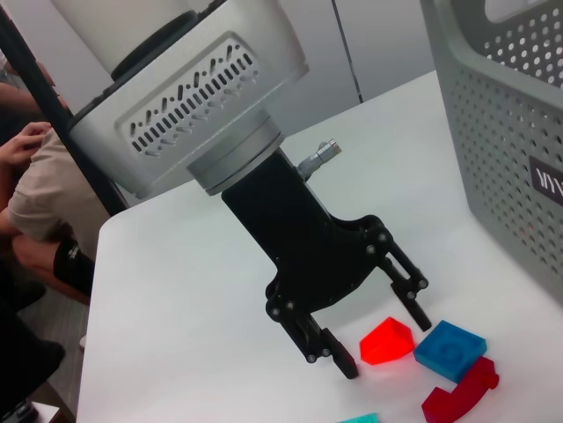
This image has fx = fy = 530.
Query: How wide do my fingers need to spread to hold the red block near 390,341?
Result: 0.023 meters.
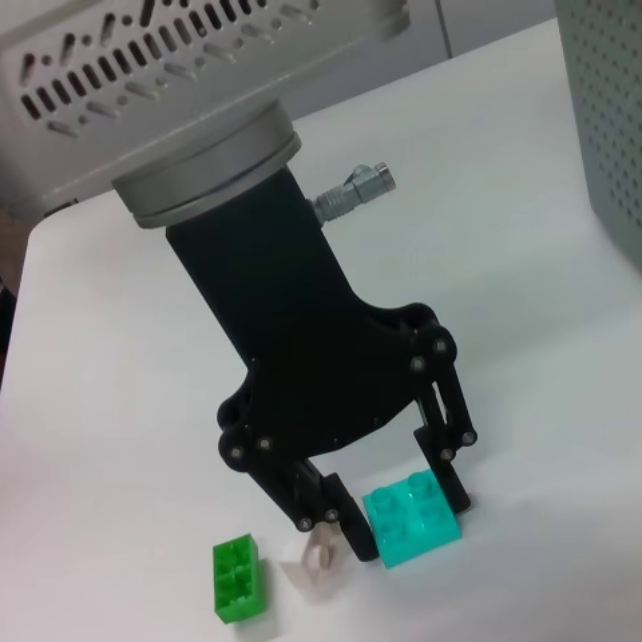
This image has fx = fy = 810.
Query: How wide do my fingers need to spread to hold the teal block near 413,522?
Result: 0.031 meters.
